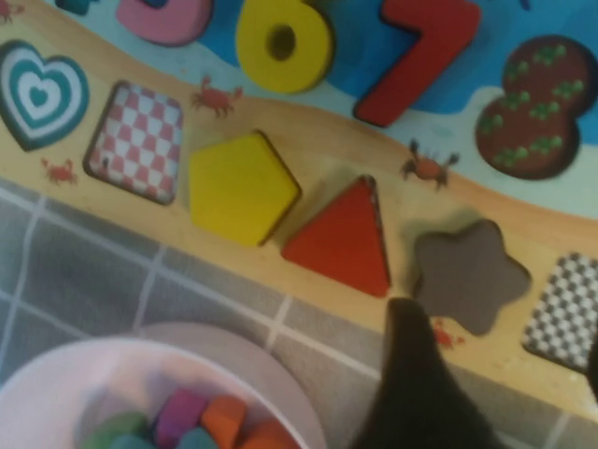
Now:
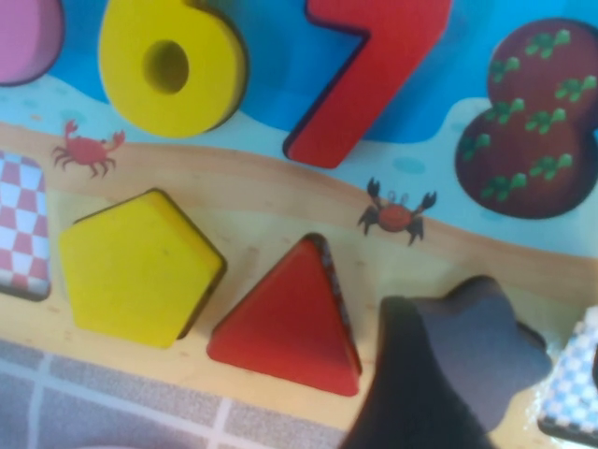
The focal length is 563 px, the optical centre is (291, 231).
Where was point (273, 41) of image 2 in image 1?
[355, 34]
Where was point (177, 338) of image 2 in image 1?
[259, 244]
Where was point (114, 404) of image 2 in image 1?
[203, 292]
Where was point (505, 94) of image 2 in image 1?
[515, 87]
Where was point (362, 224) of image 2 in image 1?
[402, 171]
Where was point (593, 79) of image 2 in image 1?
[581, 83]
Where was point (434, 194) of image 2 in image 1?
[457, 154]
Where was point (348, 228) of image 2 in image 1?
[392, 174]
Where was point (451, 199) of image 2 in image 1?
[470, 160]
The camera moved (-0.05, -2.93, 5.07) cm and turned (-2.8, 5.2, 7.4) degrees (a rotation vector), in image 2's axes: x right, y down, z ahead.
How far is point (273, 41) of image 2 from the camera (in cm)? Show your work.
In image 1: (355, 34)
Lens distortion: small
Without the rotation = (355, 34) rotated by (2.8, -5.2, -7.4) degrees = (276, 0)
Disparity in y = 0 − 41 = -41 px
Pixels from centre = 0 − 231 = -231 px
Depth = (focal length × move down − pixels from centre × move ahead) / disparity = (563 × (-2.93) − (-231) × 5.07) / (-41) = (-1649.59 − (-1171.17)) / (-41) = -478.42 / (-41) = 11.7 cm
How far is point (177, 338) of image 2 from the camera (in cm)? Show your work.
In image 1: (259, 244)
Lens distortion: small
Without the rotation = (259, 244) rotated by (2.8, -5.2, -7.4) degrees = (208, 224)
Disparity in y = 224 − 338 = -114 px
Pixels from centre = 224 − 231 = -7 px
Depth = (focal length × move down − pixels from centre × move ahead) / disparity = (563 × (-2.93) − (-7) × 5.07) / (-114) = (-1649.59 − (-35.49)) / (-114) = -1614.1 / (-114) = 14.2 cm
